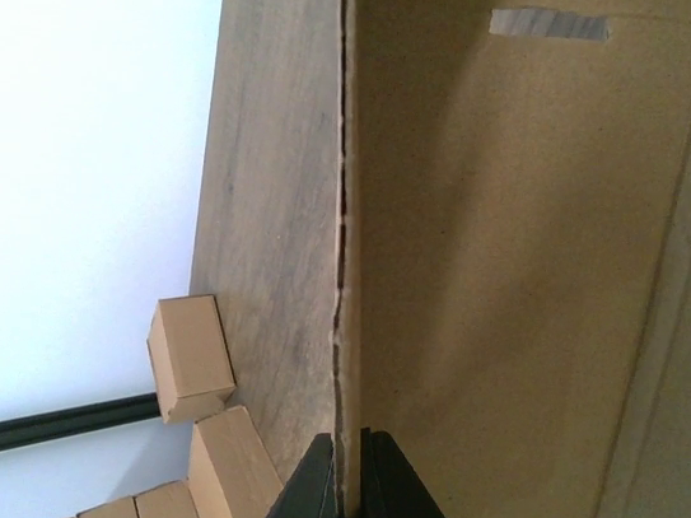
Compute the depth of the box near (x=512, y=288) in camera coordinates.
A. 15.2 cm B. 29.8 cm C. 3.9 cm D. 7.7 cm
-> A. 15.2 cm
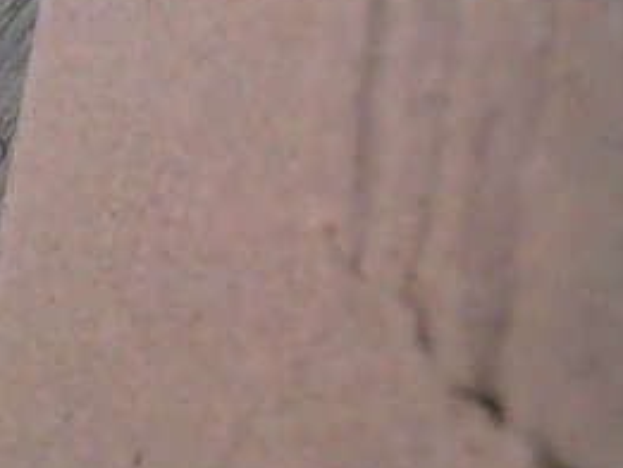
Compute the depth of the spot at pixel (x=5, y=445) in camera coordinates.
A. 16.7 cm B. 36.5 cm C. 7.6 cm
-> C. 7.6 cm
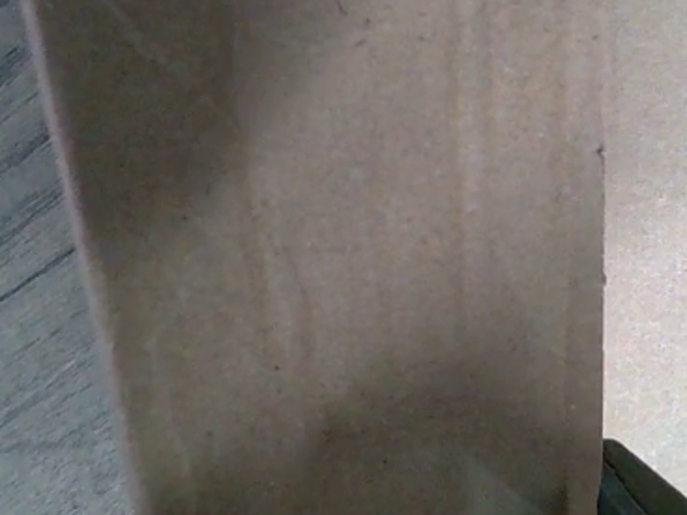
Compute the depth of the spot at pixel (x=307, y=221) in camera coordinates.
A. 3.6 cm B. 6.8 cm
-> B. 6.8 cm
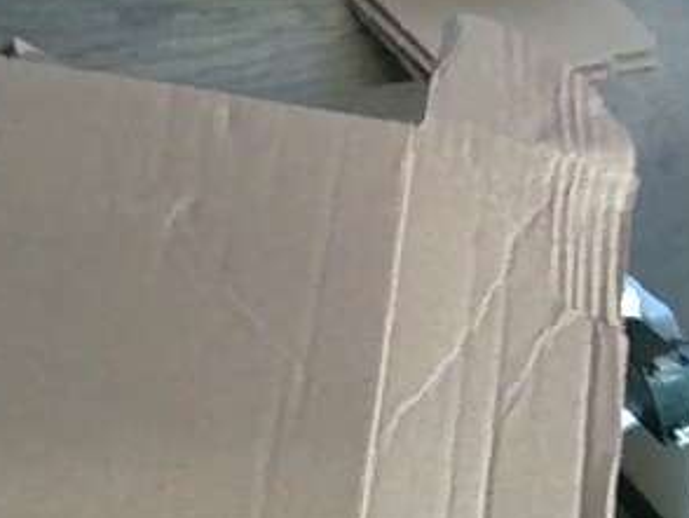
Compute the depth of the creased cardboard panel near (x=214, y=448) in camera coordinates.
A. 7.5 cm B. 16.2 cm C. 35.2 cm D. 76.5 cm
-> B. 16.2 cm
